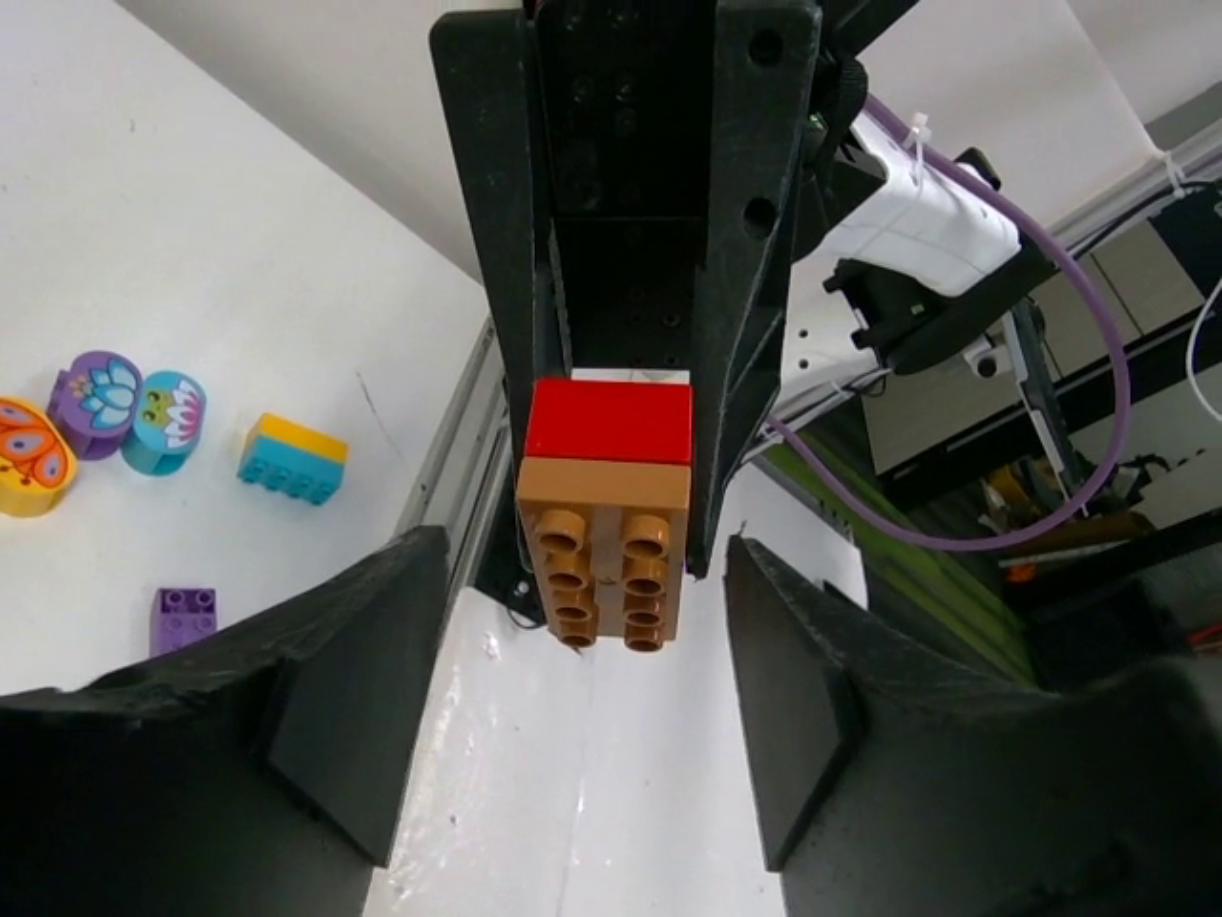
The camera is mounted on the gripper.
Question: Which half of the picture would contain the purple brick located at (184, 612), left or right, after a flip that keeps the left and right edges where they are?
Answer: left

Question: Suppose a fan blew on the purple brick located at (184, 612) from the side that faces away from the centre of the picture. Which way would it get pushed, left or right?
Answer: right

